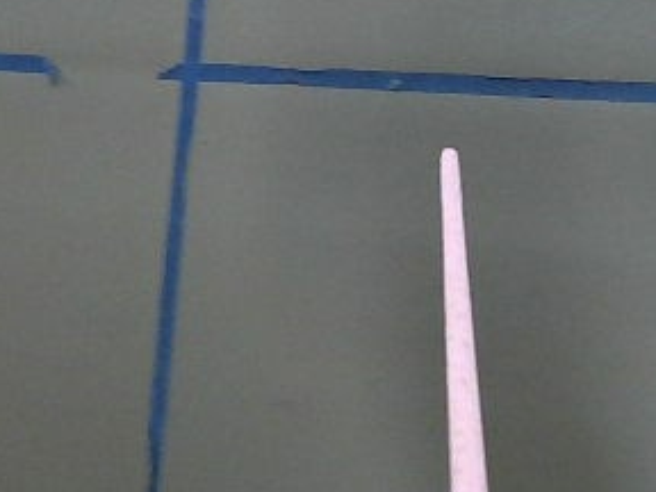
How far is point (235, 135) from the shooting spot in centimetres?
56.1

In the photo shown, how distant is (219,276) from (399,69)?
144 millimetres

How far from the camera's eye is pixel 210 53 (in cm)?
56.8

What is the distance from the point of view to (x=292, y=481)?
544 mm

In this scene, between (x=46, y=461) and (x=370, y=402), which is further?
(x=46, y=461)

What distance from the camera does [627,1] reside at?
0.508 metres

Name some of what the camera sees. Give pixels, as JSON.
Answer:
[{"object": "chopstick", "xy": [458, 452]}]

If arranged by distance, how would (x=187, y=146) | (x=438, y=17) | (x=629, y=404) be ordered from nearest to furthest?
(x=629, y=404)
(x=438, y=17)
(x=187, y=146)

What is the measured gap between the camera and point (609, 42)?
510 mm

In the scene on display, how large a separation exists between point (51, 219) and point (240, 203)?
11.0 cm

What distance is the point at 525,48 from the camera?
1.709 feet

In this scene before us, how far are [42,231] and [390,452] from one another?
0.746 feet

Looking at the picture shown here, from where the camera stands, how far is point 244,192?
21.99 inches

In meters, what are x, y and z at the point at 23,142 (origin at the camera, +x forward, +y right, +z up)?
(0.597, -0.169, 0.058)

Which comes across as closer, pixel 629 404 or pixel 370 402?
pixel 629 404

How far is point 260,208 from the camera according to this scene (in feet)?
1.823

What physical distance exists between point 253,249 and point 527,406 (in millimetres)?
162

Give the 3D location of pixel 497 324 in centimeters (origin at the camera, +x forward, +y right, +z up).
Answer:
(51.8, 8.4, -3.9)
